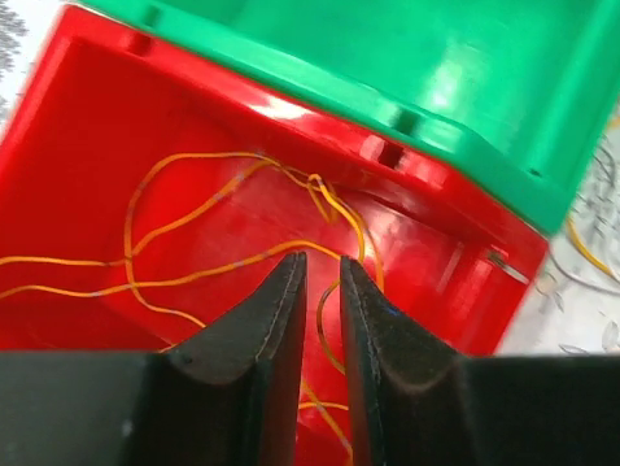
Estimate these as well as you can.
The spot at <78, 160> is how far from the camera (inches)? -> Around 7.6 in.
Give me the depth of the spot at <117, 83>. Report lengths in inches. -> Around 7.4 in.
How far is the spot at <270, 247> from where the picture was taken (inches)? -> Around 8.8 in.
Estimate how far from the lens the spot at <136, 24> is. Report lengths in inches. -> Around 6.3 in.
